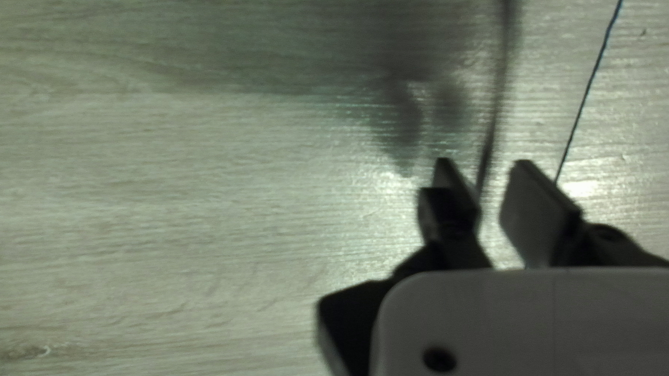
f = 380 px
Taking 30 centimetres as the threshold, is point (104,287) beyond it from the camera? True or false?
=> False
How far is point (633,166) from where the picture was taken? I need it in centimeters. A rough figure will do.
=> Around 19 centimetres.
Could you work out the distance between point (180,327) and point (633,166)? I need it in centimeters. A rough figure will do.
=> It's about 25 centimetres.
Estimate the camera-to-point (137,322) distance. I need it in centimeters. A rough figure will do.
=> Looks like 20 centimetres.
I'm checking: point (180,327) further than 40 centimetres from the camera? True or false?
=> False
